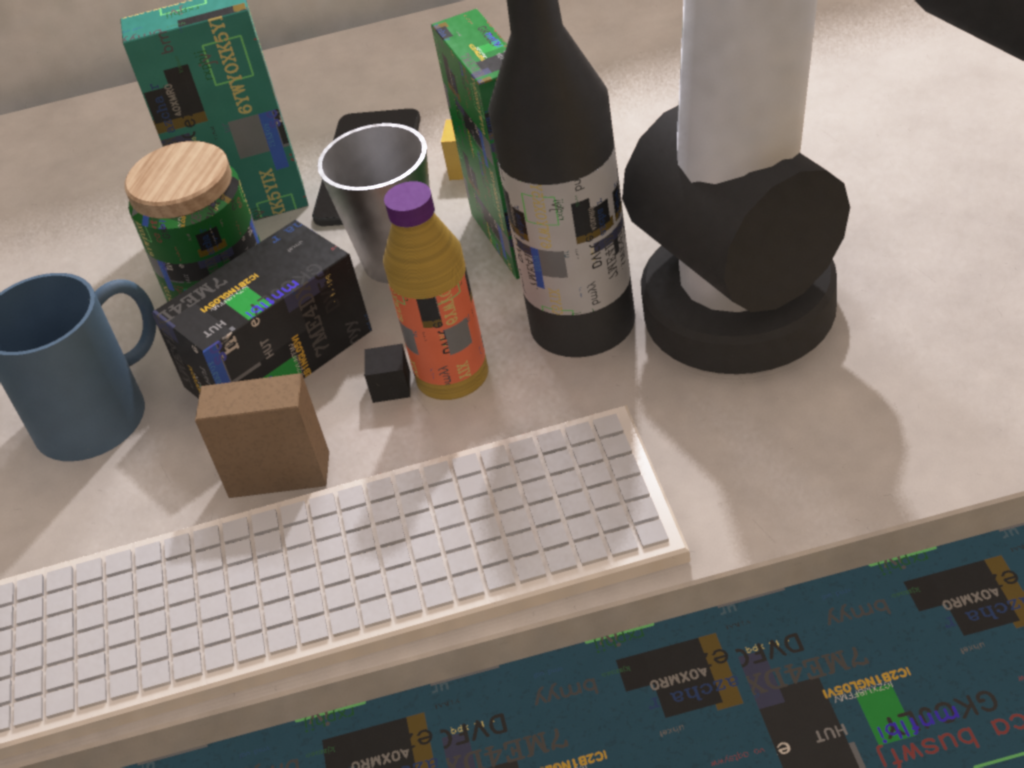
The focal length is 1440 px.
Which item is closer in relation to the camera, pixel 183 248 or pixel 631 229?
pixel 183 248

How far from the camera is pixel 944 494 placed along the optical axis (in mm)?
868

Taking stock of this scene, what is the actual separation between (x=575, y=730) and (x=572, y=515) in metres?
0.97

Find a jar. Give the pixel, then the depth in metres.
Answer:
(188, 213), 1.011 metres

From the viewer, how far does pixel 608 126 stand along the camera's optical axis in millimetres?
897

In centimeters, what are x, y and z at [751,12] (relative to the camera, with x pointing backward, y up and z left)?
(-81.6, 21.1, -13.6)

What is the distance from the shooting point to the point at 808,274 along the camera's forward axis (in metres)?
0.94

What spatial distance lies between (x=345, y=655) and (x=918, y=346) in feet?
1.41

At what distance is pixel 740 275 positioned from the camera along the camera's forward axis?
0.90m

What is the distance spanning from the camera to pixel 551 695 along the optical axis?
5.983 ft

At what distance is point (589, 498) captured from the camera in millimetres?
890

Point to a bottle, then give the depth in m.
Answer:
(432,296), 0.925 m

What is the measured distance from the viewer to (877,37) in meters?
1.23

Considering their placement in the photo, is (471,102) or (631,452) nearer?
(631,452)

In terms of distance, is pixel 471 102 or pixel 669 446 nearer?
pixel 669 446

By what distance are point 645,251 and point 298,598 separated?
38.4cm

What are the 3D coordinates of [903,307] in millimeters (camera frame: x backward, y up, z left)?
(-988, 53, -269)

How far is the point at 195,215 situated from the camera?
39.94 inches

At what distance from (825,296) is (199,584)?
1.466 feet
